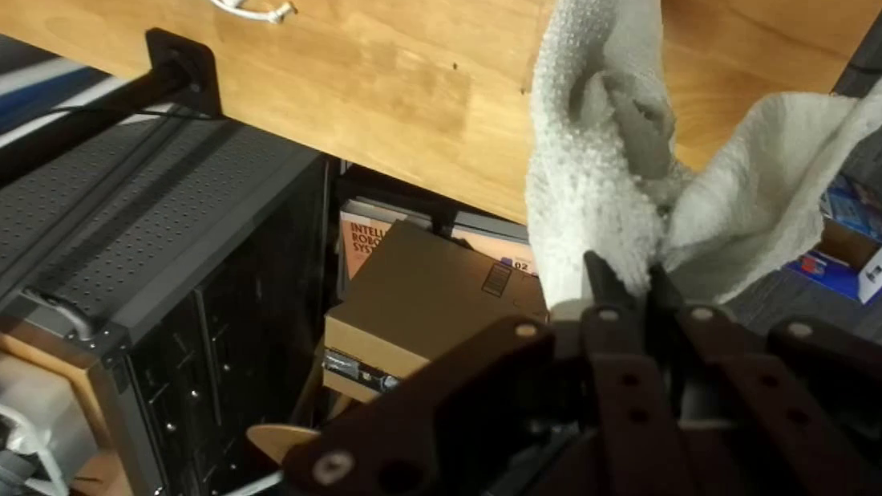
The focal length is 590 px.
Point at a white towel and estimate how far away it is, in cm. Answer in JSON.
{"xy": [722, 221], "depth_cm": 16.6}
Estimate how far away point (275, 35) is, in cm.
56.9
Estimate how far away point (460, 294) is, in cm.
104.3
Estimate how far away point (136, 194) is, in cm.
128.2
